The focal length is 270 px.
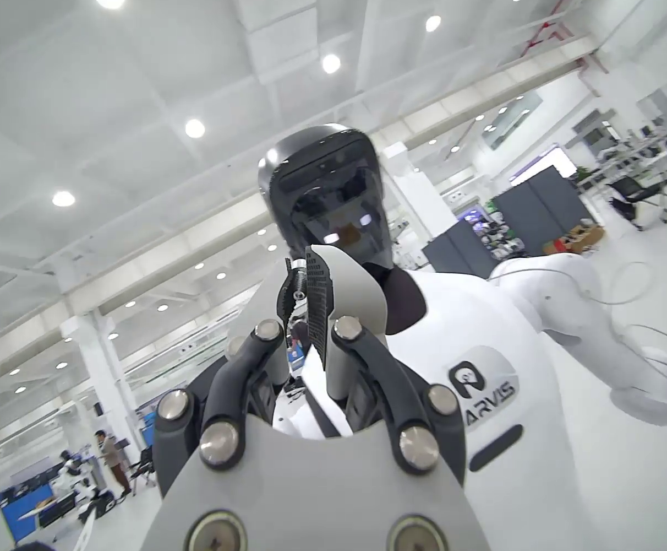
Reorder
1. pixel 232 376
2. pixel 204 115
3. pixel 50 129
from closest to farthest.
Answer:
pixel 232 376 < pixel 50 129 < pixel 204 115

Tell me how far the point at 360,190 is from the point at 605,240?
4.60 metres

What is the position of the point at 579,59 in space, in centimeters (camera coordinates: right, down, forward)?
(443.9, -384.9, 425.4)

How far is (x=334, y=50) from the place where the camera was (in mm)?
2992

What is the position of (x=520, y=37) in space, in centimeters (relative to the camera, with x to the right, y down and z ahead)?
(316.2, -399.1, 404.9)

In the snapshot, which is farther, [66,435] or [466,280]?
[66,435]

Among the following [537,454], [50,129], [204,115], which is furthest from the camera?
[204,115]

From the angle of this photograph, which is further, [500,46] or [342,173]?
[500,46]

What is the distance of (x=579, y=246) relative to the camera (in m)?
3.38

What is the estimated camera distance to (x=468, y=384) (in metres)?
0.26

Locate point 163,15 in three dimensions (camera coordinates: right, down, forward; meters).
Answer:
(-1.435, -2.192, 1.938)

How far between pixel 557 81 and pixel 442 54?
8.979ft

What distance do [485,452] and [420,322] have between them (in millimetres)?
137

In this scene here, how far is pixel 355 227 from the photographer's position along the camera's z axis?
330 mm

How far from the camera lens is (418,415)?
6.5 centimetres

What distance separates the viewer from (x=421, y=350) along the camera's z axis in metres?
0.29

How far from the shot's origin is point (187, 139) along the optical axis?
3105mm

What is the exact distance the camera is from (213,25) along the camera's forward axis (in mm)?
2186

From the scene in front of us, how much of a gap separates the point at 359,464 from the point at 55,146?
12.837ft

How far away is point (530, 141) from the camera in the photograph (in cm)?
530.0

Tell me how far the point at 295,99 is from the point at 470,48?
3.01 m

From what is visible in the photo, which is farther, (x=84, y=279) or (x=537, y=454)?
(x=84, y=279)

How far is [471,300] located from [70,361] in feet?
23.86
